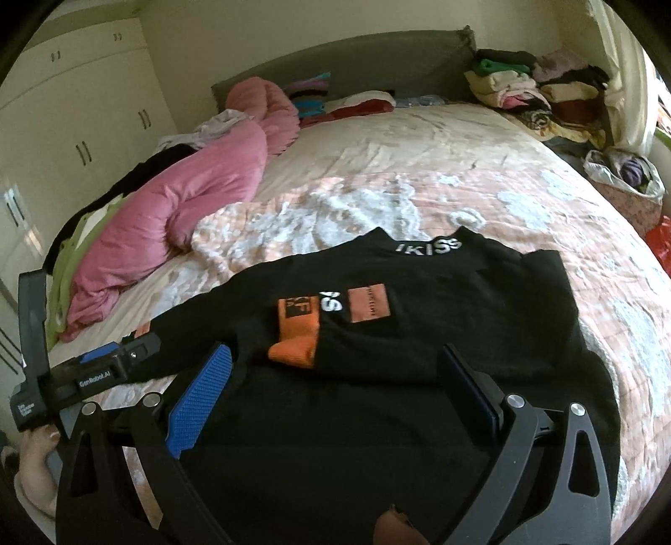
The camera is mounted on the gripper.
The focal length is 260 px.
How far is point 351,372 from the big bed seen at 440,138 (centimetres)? 83.0
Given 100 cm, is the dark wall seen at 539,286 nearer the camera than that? not in view
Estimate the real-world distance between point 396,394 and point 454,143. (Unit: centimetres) 79.3
